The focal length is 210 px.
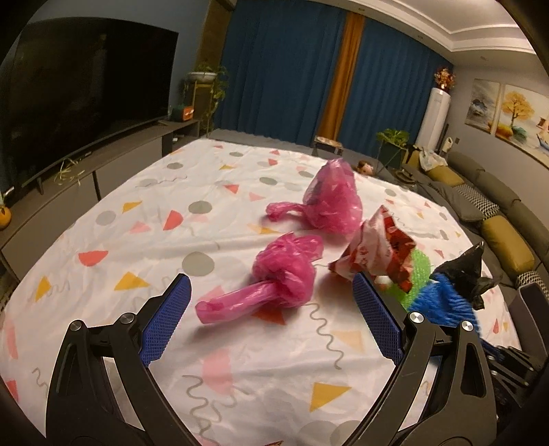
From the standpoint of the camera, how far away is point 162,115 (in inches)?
58.69

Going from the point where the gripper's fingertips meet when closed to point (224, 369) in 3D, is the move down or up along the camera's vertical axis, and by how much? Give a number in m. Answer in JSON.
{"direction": "down", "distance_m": 0.073}

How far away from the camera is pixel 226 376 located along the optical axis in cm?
11.4

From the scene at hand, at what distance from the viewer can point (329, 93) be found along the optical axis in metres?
2.584

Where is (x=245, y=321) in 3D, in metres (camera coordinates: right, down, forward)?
(-0.022, 0.084, 0.155)

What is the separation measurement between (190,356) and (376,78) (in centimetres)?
346.9

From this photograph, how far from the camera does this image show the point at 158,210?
0.804 ft

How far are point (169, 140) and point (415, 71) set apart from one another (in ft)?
11.546

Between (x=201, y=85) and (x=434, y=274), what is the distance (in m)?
2.266

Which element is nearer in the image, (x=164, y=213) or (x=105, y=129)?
(x=164, y=213)

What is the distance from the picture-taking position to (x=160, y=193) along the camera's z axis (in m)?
0.278

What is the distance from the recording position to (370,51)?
6.839 feet

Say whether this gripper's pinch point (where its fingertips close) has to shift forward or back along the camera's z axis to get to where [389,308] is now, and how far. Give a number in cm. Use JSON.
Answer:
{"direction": "back", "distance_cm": 5.6}

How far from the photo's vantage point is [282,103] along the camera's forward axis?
9.062ft

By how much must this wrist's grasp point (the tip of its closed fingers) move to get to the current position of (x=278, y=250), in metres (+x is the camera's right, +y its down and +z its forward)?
(0.005, -0.011, 0.027)

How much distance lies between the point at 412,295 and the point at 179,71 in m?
2.397

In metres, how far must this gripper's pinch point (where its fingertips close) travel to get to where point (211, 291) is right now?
0.074

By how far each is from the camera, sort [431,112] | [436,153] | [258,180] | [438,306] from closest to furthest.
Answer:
[438,306] → [258,180] → [431,112] → [436,153]

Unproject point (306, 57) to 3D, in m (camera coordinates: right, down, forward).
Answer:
(0.487, -2.306, 2.323)

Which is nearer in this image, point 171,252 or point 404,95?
point 171,252

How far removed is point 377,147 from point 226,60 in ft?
8.881

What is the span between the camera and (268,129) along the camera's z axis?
118.58 inches

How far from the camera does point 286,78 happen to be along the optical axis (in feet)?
8.351

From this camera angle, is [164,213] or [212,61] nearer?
[164,213]

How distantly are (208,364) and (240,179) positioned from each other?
0.946 ft

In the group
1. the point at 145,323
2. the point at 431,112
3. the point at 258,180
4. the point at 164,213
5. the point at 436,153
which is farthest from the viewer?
the point at 436,153

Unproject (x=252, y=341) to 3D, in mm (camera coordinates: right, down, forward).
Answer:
(-15, 95, 142)
